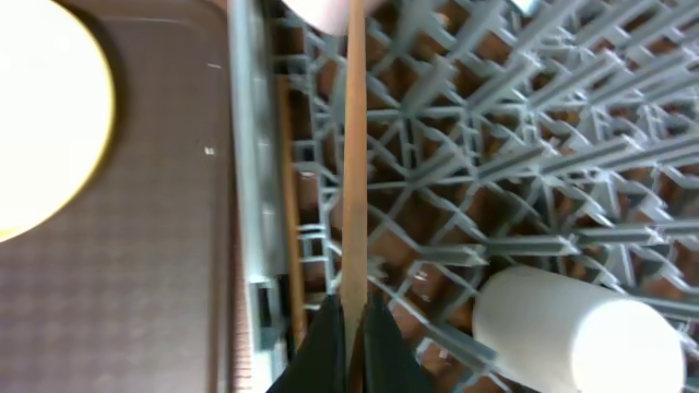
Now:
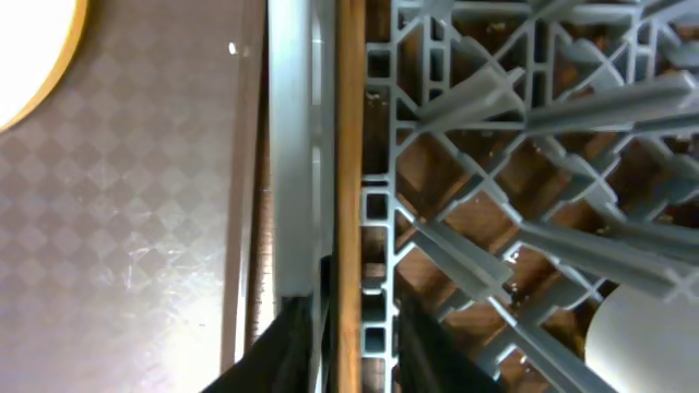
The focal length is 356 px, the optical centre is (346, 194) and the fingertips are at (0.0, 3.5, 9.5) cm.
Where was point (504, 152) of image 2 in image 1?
[397, 201]
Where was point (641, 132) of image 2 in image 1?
[482, 180]
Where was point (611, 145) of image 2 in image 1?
[466, 190]
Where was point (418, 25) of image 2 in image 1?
[331, 128]
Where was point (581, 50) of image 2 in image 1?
[432, 133]
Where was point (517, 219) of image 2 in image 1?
[414, 246]
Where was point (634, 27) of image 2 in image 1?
[462, 118]
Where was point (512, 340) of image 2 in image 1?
[427, 335]
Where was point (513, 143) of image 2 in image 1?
[402, 195]
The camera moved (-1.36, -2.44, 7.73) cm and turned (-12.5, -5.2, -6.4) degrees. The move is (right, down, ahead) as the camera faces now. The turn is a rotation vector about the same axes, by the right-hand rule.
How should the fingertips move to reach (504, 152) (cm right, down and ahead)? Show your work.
Same point in image 1: (397, 201)
Lens distortion: small
Without the rotation = (397, 201) rotated by (12.5, 5.2, 6.4) degrees = (435, 130)
Parallax in x = 435 − 504 = -69 px
Pixels from centre = 435 − 346 = 89 px
Depth = (focal length × move right − pixels from centre × move ahead) / parallax = (356 × (-1.36) − 89 × 7.73) / (-69) = (-484.16 − 687.97) / (-69) = -1172.13 / (-69) = 17.0 cm
Right of the camera = (x − centre x) × depth / focal length = (504 − 346) × 17.0 / 356 = 7.5 cm
Down from the camera = (y − centre y) × depth / focal length = (152 − 194) × 17.0 / 356 = -2.0 cm
Offset = (right, down, depth) − fingertips = (7.5, -2.0, 17.0) − (0.0, 3.5, 9.5) = (7.5, -5.5, 7.5) cm
Between the fingers? no
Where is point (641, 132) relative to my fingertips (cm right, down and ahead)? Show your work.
Same point in image 1: (482, 180)
Lens distortion: small
Without the rotation = (482, 180) rotated by (12.5, 5.2, 6.4) degrees = (530, 117)
Parallax in x = 530 − 641 = -111 px
Pixels from centre = 530 − 346 = 184 px
Depth = (focal length × move right − pixels from centre × move ahead) / parallax = (356 × (-1.36) − 184 × 7.73) / (-111) = (-484.16 − 1422.32) / (-111) = -1906.48 / (-111) = 17.2 cm
Right of the camera ≈ 14.5 cm
Down from the camera ≈ -3.0 cm
Offset = (right, down, depth) − fingertips = (14.5, -3.0, 17.2) − (0.0, 3.5, 9.5) = (14.5, -6.5, 7.7) cm
Between the fingers? no
